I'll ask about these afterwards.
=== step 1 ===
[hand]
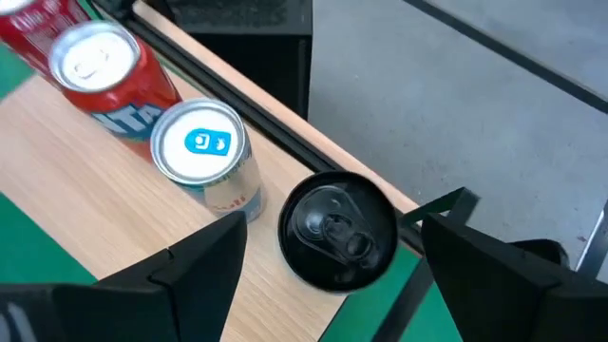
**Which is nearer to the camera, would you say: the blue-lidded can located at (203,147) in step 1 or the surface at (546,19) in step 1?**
I'd say the blue-lidded can located at (203,147) in step 1.

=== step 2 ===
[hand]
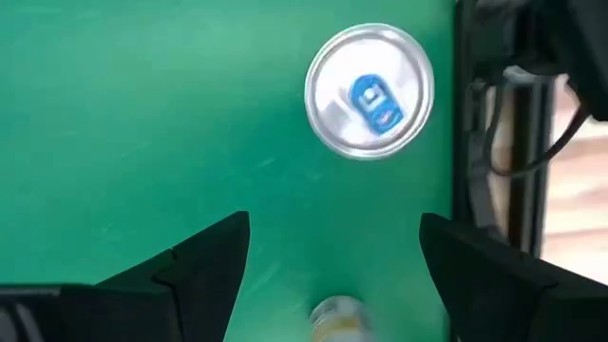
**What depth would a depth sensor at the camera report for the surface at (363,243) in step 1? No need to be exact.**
14 centimeters, roughly.

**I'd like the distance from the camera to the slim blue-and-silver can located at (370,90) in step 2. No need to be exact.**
Its depth is about 22 centimeters.

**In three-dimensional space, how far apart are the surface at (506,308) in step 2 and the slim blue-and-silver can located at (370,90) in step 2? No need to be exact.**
approx 18 centimeters

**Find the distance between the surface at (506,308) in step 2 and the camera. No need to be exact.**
Somewhere near 7 centimeters.

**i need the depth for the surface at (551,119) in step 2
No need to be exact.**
Roughly 22 centimeters from the viewpoint.

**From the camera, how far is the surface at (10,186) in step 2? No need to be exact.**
The surface at (10,186) in step 2 sits about 26 centimeters away.

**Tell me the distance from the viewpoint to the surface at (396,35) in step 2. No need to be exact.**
It's roughly 22 centimeters from the lens.

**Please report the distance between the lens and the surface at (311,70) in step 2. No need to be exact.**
Maybe 23 centimeters.

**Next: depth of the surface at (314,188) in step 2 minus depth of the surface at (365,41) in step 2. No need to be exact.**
About 4 centimeters.

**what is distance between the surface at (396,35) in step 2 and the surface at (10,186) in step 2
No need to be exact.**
Somewhere around 33 centimeters.

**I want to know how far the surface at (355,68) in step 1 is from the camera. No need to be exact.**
Roughly 144 centimeters.

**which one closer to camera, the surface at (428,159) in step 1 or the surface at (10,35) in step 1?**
the surface at (10,35) in step 1

